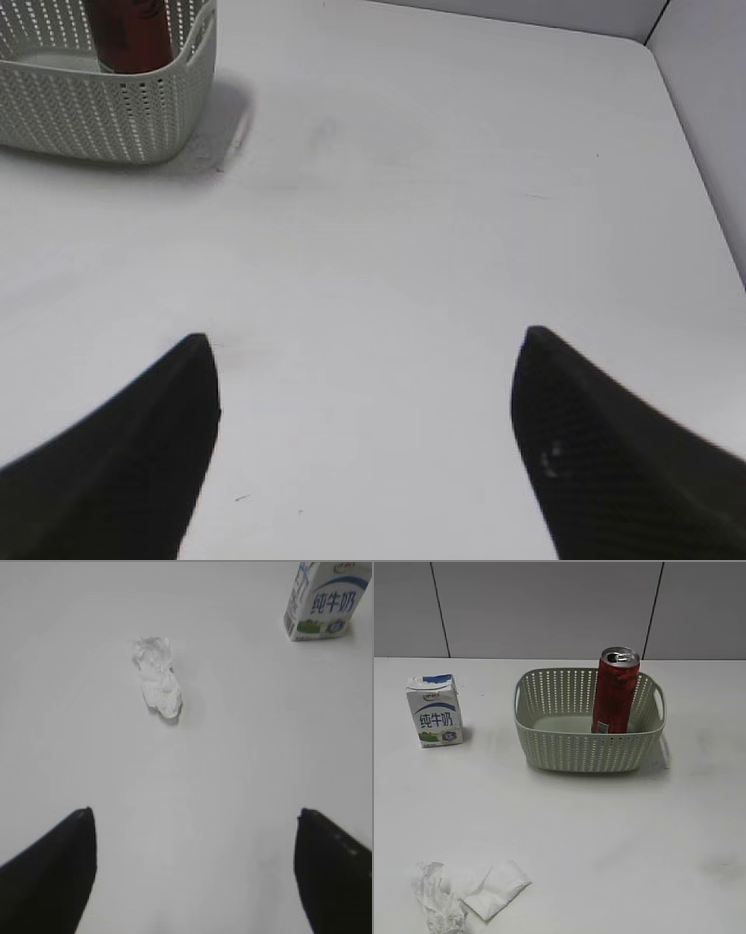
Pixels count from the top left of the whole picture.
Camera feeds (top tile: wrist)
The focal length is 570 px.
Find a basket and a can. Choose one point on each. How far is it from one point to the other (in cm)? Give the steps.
Basket: at (110, 110), depth ≈ 38.8 cm
Can: at (131, 33), depth ≈ 39.7 cm
Gap in the image plane ≈ 5.6 cm
Depth gap = 39.7 - 38.8 = 0.9 cm
Straight-line distance = √(gap in the image plane² + depth gap²) = √(5.6² + 0.9²) = 5.7 cm
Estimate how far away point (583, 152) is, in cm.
49.9
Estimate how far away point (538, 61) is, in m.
0.58
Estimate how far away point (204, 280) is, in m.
0.38
